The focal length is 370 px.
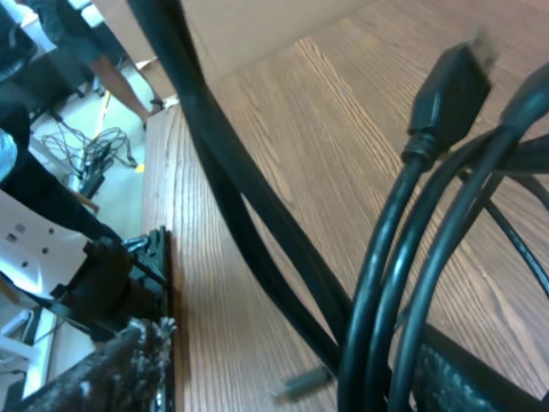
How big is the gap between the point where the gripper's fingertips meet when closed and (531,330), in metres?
0.333

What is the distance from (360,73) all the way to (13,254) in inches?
23.10

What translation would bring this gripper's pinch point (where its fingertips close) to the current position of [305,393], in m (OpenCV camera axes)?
(0.028, 0.154, 0.278)

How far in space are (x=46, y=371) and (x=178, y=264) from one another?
1582mm

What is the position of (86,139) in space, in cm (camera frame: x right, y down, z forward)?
(-153.3, -54.8, 308.2)

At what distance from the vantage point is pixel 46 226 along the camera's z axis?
35.0 centimetres

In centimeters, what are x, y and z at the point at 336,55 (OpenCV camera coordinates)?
(12.6, -30.3, 74.0)

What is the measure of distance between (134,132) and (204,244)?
257.5 centimetres

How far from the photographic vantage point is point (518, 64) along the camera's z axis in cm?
52.8

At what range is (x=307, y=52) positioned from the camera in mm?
793

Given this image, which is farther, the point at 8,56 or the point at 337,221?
the point at 8,56

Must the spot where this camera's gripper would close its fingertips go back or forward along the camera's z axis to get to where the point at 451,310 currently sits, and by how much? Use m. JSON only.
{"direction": "forward", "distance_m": 0.268}

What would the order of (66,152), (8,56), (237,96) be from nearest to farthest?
(237,96), (66,152), (8,56)

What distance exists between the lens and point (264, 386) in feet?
1.296

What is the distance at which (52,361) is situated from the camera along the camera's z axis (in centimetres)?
171.7

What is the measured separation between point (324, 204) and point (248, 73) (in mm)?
455

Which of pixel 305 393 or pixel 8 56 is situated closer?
pixel 305 393

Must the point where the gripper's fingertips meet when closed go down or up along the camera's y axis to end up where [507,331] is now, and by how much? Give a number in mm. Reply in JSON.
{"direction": "down", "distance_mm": 82}

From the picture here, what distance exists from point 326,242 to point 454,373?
40.7 centimetres

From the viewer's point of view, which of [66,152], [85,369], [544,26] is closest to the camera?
[85,369]

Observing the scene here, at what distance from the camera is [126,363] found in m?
0.073

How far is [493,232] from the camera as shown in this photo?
392mm

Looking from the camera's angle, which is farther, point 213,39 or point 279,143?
point 213,39

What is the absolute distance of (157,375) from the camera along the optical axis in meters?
0.087

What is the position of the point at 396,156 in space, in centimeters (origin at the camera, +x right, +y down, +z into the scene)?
(17.2, -7.0, 51.4)

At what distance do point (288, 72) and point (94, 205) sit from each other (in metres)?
2.060

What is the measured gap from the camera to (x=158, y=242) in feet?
1.895
